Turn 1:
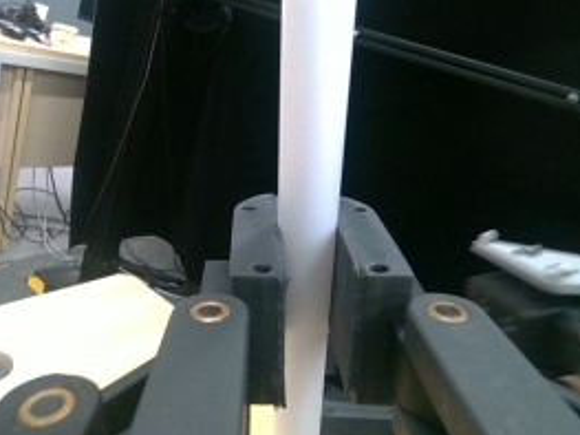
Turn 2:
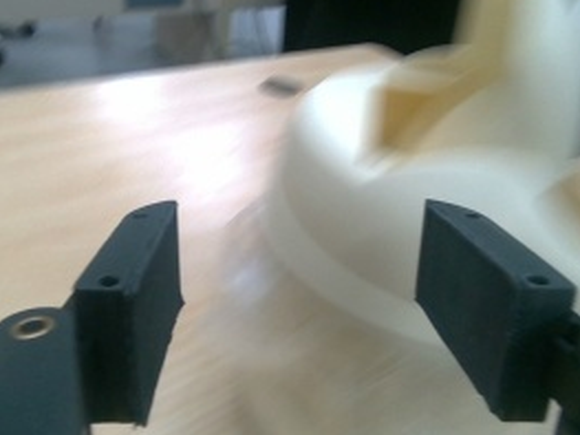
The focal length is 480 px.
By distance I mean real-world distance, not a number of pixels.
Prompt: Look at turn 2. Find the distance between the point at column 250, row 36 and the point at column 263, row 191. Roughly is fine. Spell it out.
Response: One hundred eighty-three centimetres.

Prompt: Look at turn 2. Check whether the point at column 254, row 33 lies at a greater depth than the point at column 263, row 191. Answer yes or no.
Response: Yes.

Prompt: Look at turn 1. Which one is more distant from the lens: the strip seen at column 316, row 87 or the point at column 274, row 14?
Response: The point at column 274, row 14.

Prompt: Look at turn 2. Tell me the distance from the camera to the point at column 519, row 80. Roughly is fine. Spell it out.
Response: Eighteen centimetres.

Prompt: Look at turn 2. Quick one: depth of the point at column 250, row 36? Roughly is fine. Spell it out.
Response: Two hundred seven centimetres.

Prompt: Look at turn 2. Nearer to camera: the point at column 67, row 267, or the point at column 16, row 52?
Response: The point at column 67, row 267.

